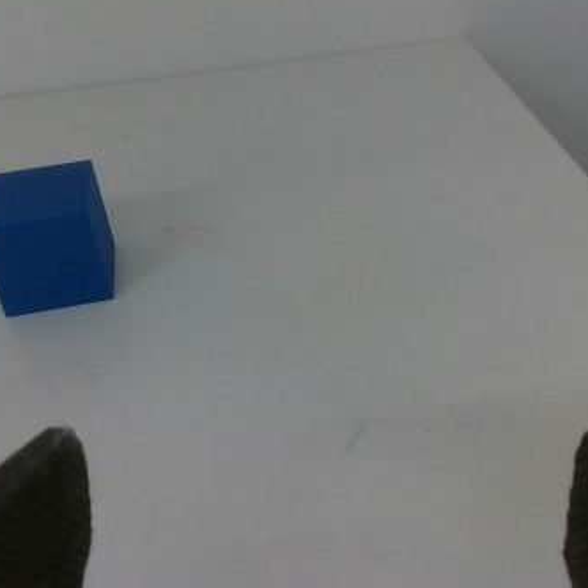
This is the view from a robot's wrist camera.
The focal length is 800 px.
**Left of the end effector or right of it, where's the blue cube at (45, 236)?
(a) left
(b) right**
(a)

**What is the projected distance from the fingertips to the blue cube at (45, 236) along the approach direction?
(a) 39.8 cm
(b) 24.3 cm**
(b)

